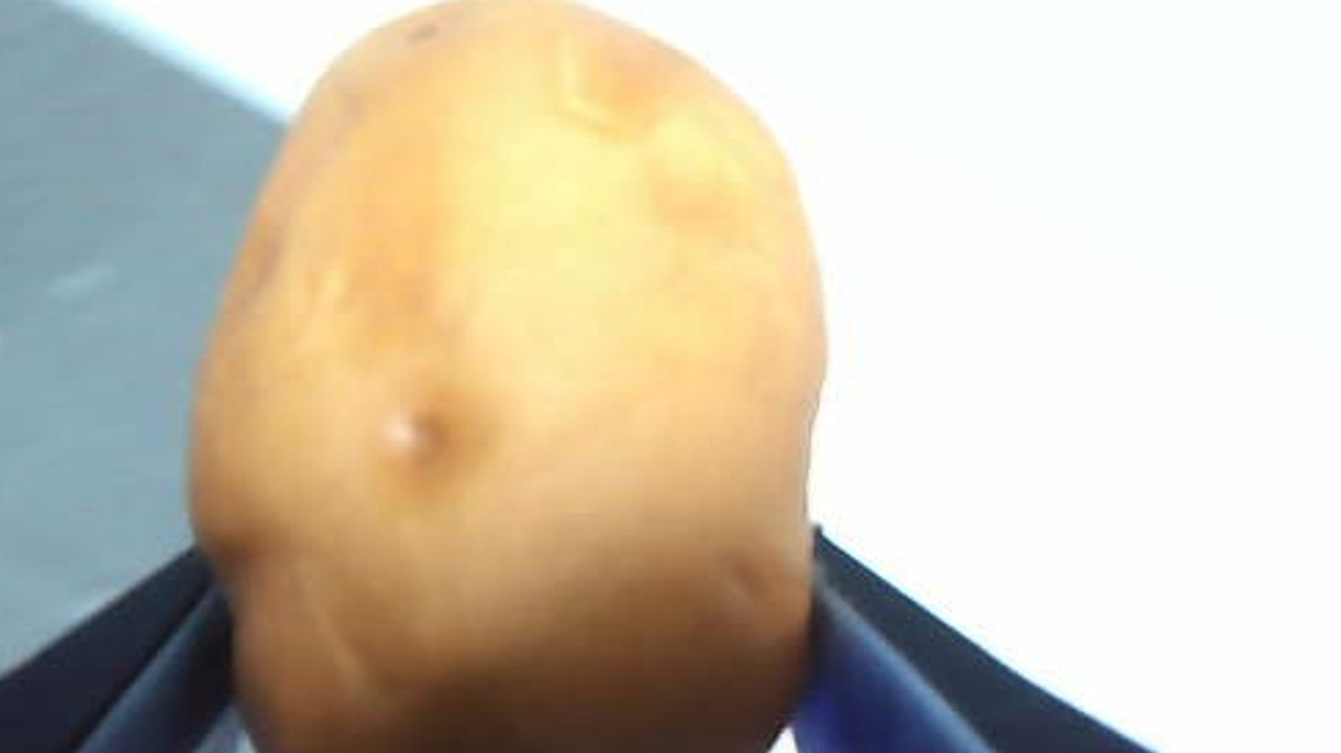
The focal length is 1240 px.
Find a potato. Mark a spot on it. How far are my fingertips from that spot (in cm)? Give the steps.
Where the fingertips would meet: at (531, 550), depth ≈ 13.4 cm
Potato: at (514, 370), depth ≈ 9.1 cm
Forward = object depth - fingertip depth = 9.1 - 13.4 = -4.3 cm
Right of the fingertips ≈ -0.1 cm
Down from the fingertips ≈ -2.1 cm
Total distance = √(forward² + right² + down²) = √((-4.3)² + (-0.1)² + (-2.1)²) = 4.8 cm
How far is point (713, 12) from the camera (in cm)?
67.7
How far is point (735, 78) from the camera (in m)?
0.696
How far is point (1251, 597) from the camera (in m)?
0.553
